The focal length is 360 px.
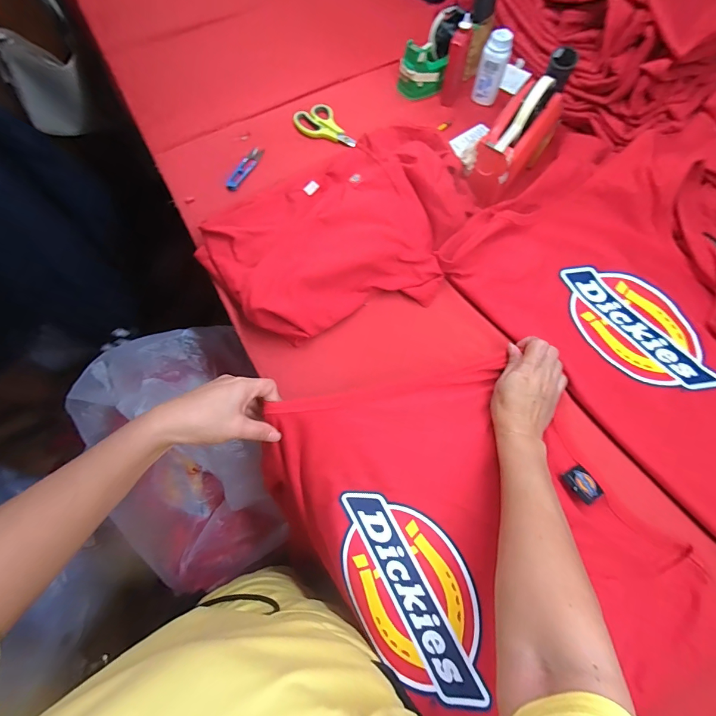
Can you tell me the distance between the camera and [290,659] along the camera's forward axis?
0.235 metres

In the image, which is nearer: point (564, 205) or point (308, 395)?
point (308, 395)

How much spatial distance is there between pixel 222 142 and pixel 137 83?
19.3 cm

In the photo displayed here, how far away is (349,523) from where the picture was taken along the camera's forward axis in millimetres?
413

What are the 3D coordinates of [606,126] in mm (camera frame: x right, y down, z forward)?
(401, -374, 580)

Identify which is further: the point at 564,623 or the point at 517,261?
the point at 517,261

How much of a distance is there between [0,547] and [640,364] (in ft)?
2.241

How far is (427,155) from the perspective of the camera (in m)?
0.522

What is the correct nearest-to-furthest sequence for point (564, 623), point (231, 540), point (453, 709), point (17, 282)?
1. point (564, 623)
2. point (453, 709)
3. point (231, 540)
4. point (17, 282)

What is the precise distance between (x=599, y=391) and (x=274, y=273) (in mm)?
456

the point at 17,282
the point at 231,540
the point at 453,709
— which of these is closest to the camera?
the point at 453,709

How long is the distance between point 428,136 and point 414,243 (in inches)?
7.32

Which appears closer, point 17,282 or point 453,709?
point 453,709

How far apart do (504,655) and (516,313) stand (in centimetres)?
37.8

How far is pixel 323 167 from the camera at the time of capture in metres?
0.584

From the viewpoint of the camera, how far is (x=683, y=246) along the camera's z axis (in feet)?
1.665

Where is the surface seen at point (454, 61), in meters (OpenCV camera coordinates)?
(0.161, -0.493, 0.596)

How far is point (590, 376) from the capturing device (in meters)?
0.480

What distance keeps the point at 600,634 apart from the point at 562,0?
2.806 ft

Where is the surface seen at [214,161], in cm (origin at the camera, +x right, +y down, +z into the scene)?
(-23.9, -32.7, 59.8)

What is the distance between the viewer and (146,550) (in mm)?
697

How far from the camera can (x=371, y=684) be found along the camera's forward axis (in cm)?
24.7

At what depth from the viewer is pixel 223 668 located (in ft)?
0.686
